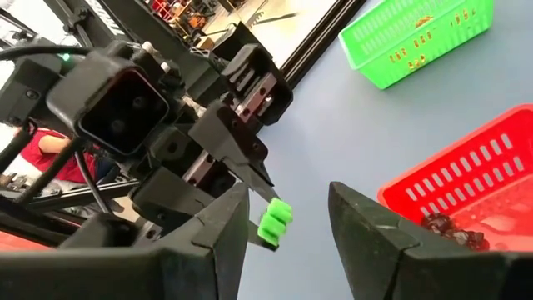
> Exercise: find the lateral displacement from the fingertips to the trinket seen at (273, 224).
0.6cm to the left
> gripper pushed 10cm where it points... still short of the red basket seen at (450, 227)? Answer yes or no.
No
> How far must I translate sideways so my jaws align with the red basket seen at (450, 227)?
13.2cm to the right
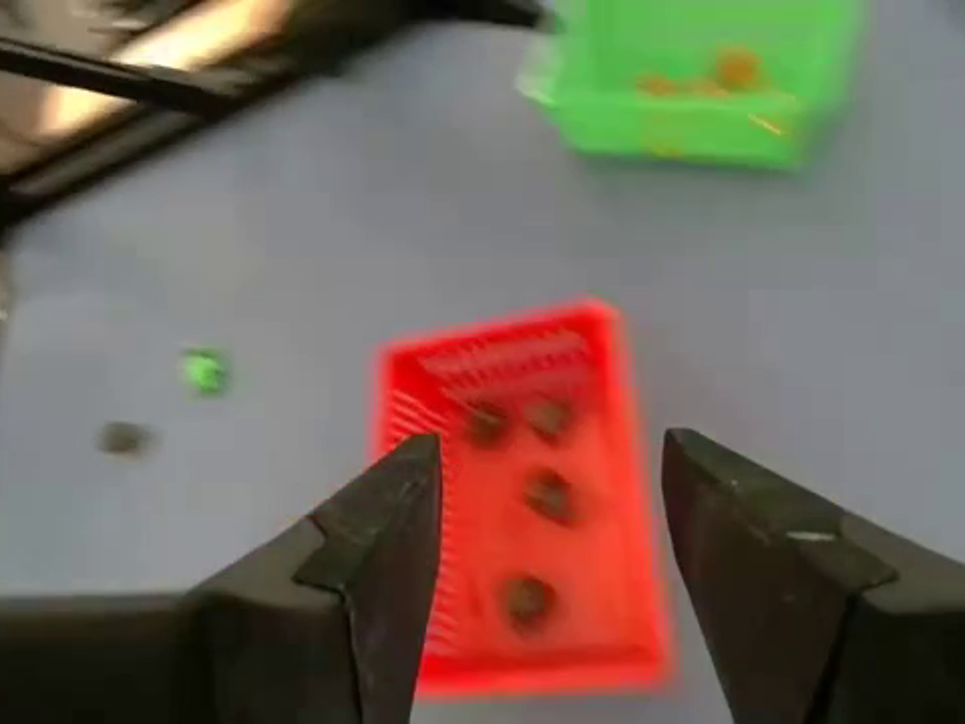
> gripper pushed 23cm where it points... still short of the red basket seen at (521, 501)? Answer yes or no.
No
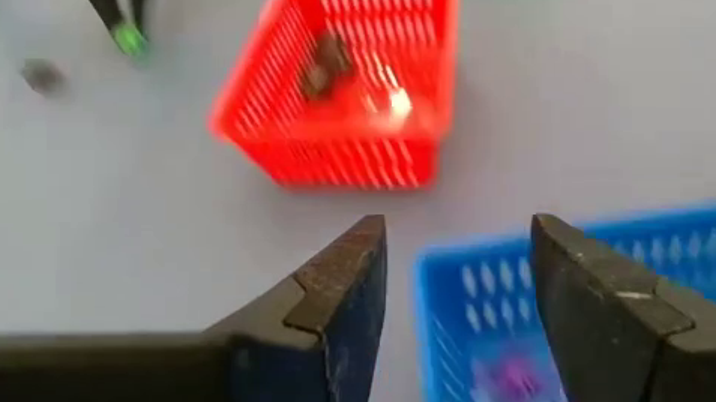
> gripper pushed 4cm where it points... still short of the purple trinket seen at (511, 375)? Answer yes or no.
Yes
